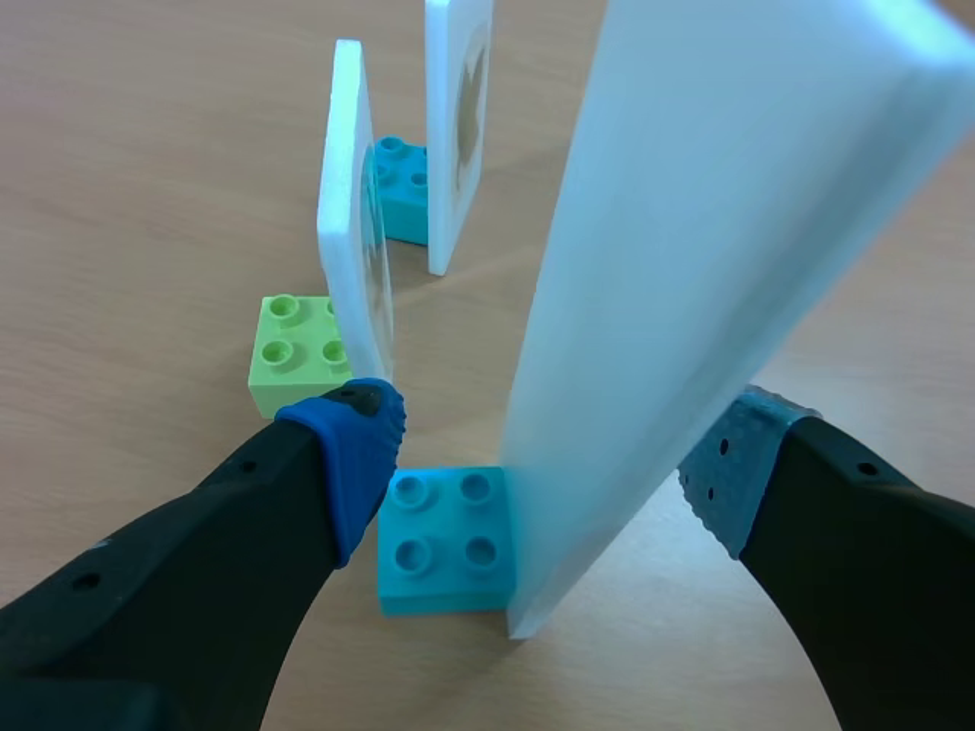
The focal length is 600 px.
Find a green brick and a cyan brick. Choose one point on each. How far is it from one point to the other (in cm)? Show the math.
Green brick: pixel (297, 355), depth: about 16.3 cm
Cyan brick: pixel (450, 533), depth: about 14.3 cm
Difference across the image: about 6.1 cm
Depth difference = 16.3 - 14.3 = 2.0 cm
Total distance = sqrt(difference across the image^2 + depth difference^2) = sqrt(6.1^2 + 2.0^2) = 6.4 cm
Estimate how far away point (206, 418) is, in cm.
17.0
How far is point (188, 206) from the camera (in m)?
0.21
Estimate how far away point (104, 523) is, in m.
0.15
